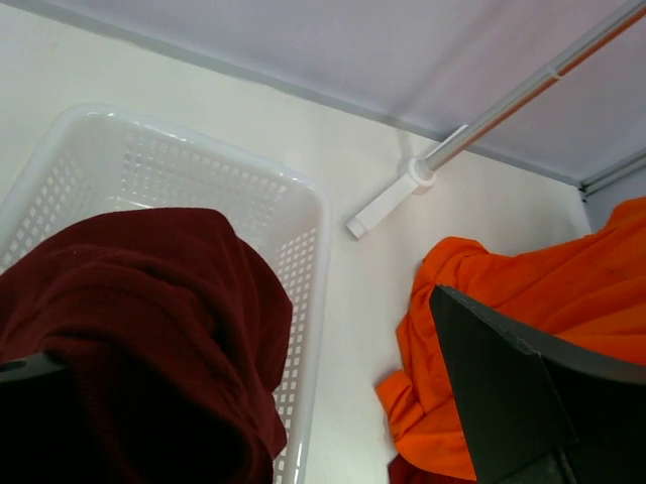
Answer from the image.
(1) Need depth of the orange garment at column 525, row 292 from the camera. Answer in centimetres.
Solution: Maybe 57.1 centimetres.
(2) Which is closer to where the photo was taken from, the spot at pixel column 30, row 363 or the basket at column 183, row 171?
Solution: The spot at pixel column 30, row 363, by the look of it.
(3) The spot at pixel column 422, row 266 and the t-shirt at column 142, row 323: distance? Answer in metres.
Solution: Just about 0.501 metres.
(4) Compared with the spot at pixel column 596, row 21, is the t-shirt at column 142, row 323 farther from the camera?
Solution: no
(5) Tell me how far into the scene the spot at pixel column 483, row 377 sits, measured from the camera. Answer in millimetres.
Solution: Depth: 105 millimetres.
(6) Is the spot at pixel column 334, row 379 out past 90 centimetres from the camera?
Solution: no
